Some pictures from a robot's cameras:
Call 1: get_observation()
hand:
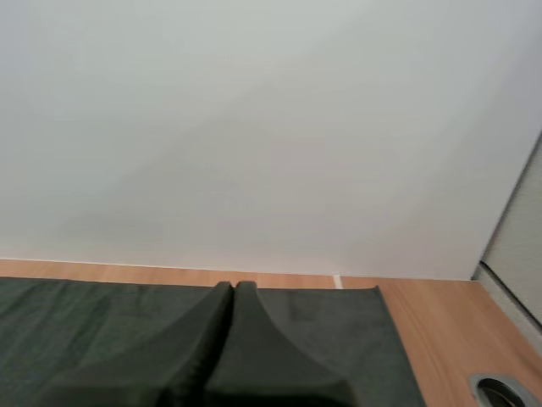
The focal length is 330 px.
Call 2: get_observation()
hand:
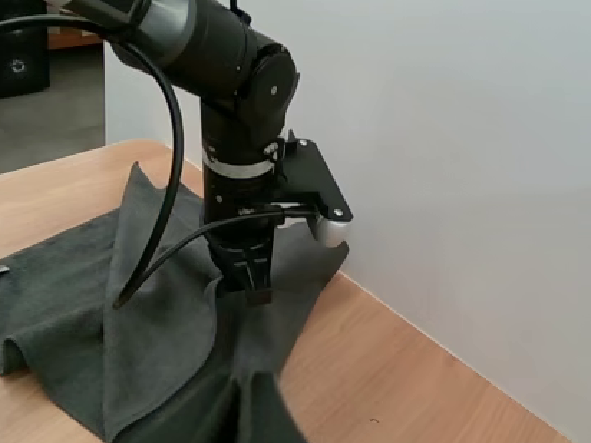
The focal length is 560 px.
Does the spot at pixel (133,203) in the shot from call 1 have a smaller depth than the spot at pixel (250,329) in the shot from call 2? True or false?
True
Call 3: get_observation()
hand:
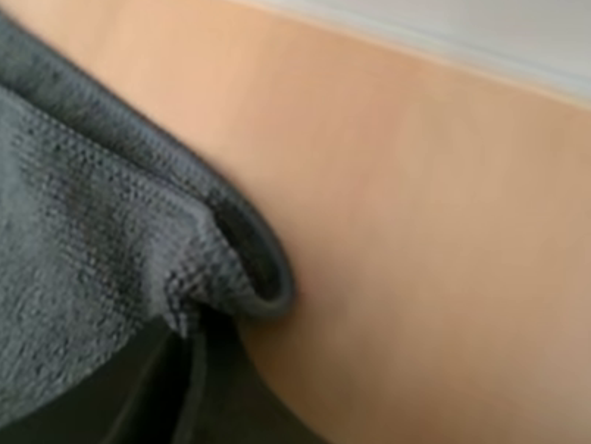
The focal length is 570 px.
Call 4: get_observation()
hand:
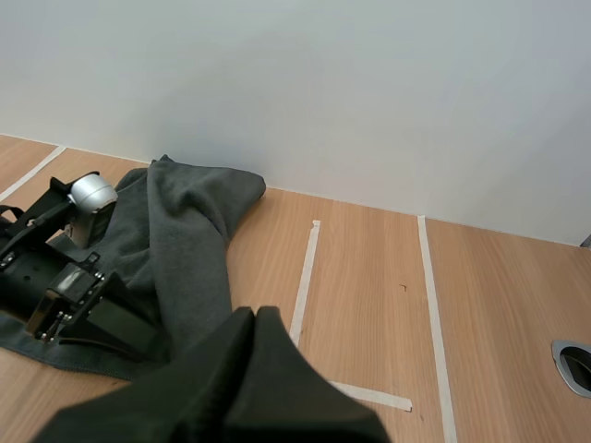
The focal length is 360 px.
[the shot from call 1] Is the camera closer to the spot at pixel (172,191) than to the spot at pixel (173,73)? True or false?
False
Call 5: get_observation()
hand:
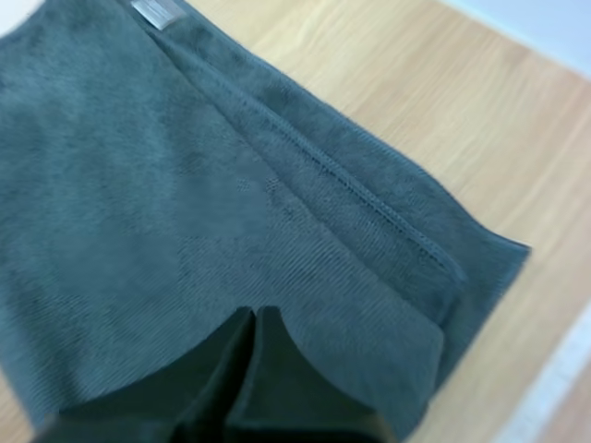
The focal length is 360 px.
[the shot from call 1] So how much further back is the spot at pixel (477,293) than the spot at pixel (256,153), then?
12 cm
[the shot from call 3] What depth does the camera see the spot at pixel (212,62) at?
13 cm
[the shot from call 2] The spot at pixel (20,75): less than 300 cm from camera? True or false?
True
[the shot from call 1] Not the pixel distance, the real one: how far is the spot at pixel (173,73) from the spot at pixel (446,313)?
56 cm
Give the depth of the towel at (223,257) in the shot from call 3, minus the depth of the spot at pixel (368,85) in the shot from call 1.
-32 cm
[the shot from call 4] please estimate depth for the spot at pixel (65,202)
27 cm
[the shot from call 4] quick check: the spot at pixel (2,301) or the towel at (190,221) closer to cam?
The spot at pixel (2,301)
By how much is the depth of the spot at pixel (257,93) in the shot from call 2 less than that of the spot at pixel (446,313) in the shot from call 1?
16 cm
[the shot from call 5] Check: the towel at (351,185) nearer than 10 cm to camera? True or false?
False
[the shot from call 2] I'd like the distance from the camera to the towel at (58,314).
55 cm
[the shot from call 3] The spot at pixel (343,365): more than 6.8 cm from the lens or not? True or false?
True
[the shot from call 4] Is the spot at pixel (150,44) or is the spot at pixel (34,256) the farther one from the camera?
The spot at pixel (150,44)
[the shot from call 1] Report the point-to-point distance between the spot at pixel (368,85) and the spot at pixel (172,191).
32 cm
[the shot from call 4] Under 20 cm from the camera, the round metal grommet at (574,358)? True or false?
False
